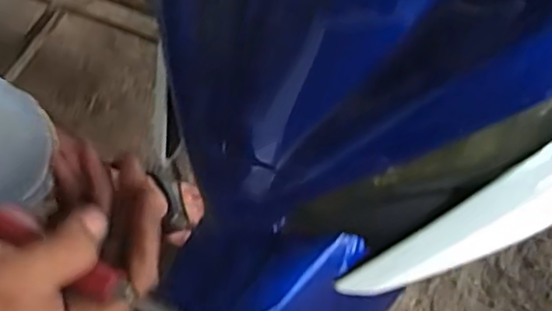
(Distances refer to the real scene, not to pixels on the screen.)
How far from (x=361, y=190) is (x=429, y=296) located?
67.9cm

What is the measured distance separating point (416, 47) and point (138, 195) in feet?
0.593

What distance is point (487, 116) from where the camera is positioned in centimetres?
32.0

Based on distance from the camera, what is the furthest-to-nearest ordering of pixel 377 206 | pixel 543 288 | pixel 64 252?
pixel 543 288
pixel 377 206
pixel 64 252

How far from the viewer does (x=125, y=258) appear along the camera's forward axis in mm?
347

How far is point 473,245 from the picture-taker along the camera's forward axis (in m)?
0.403

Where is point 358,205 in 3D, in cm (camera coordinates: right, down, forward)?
(5.6, 3.4, 39.7)

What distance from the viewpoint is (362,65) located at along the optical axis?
1.201 feet

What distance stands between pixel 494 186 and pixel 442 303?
0.671m

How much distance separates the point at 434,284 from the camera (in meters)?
1.004

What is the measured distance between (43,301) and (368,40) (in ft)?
0.761

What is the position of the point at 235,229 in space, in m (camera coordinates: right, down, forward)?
(-0.034, 0.064, 0.516)

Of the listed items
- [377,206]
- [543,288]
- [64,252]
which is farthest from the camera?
[543,288]

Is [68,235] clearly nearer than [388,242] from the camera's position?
Yes

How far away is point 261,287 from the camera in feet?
1.633

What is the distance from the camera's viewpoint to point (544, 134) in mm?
344

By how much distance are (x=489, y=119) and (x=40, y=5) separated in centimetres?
125.1

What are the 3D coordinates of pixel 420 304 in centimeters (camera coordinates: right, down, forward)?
(24.7, 25.5, 99.0)

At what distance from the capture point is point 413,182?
37.7 cm

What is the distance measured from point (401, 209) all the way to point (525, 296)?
0.711m

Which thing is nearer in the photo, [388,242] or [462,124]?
[462,124]

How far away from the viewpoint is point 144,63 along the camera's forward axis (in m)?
1.272

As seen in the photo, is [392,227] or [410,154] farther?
[392,227]
